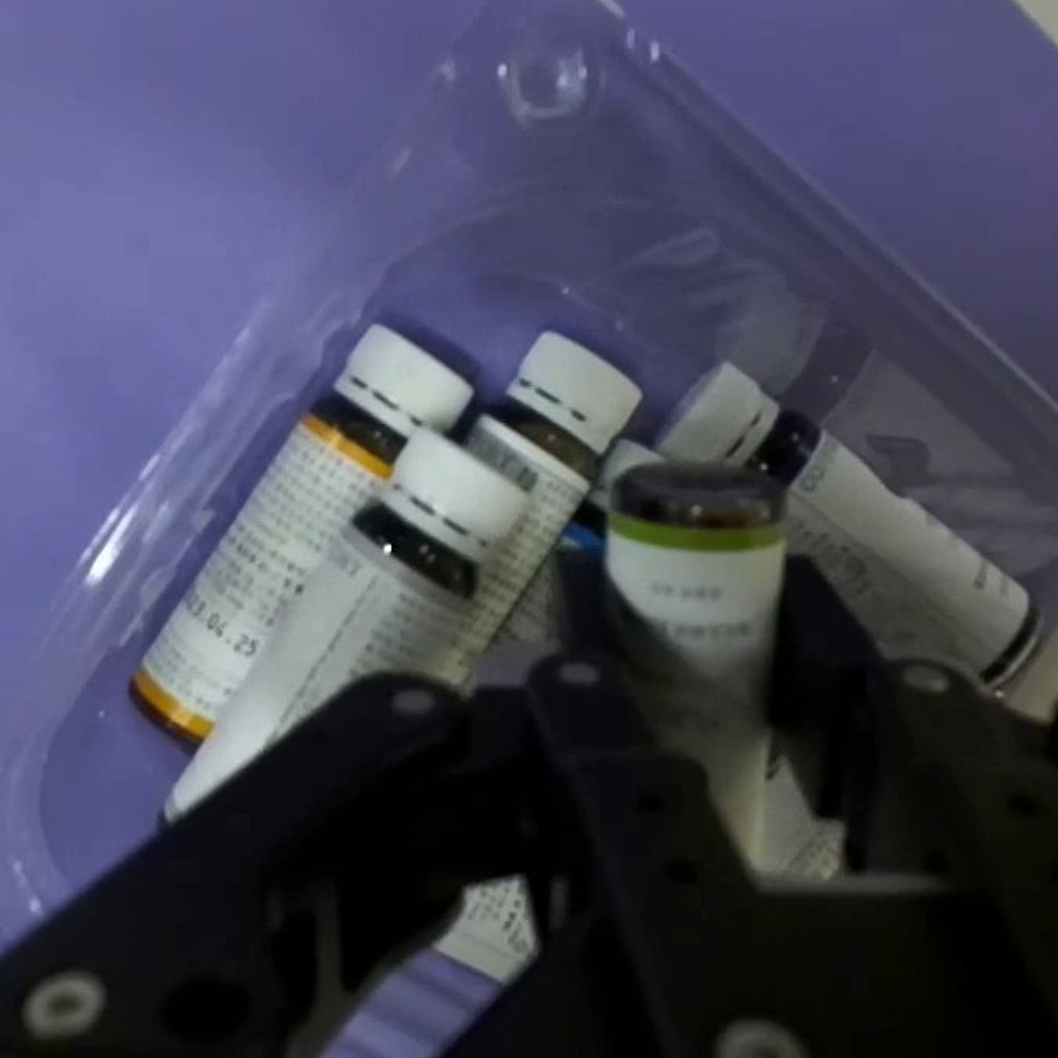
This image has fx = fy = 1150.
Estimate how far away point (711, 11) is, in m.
0.217
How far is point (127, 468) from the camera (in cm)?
20.7
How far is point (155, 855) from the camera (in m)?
0.096
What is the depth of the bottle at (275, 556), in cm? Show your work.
Real size: about 7.7 cm
Edges: (154, 720), (427, 353)
Size in pixels = sqrt((427 - 154)^2 + (720 - 353)^2) = 457 px
Depth = focal length * real size / size in pixels = 1150 * 7.7 / 457 = 19.4 cm
